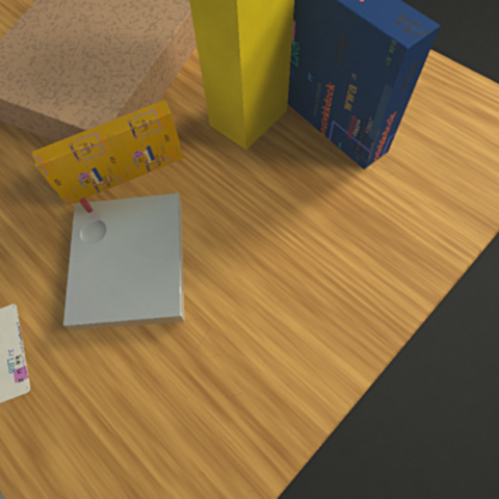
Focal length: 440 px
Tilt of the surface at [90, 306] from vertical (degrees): 90 degrees
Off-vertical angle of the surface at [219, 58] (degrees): 0 degrees
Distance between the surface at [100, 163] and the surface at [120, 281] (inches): 4.6 inches
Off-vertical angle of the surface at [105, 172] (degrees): 0 degrees
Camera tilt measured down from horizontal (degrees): 65 degrees
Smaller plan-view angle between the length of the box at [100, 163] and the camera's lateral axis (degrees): 25 degrees
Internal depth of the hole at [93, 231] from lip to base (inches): 0.2 inches
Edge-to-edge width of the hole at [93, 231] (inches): 1.0 inches
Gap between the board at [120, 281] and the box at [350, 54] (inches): 6.4 inches
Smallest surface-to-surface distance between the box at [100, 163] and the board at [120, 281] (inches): 0.5 inches
